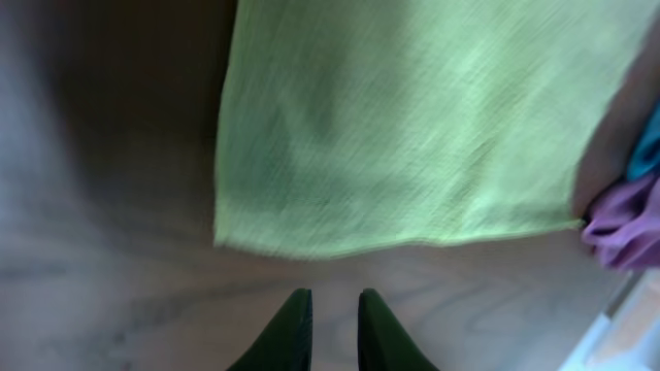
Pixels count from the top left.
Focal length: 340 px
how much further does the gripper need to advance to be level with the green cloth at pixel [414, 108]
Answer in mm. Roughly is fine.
82
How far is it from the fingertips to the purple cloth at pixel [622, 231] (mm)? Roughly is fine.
421
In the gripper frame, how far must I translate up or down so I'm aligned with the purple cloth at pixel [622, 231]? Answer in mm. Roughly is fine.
down 134
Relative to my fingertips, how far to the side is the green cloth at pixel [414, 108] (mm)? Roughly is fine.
right 38
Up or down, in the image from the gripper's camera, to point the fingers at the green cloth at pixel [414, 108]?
up
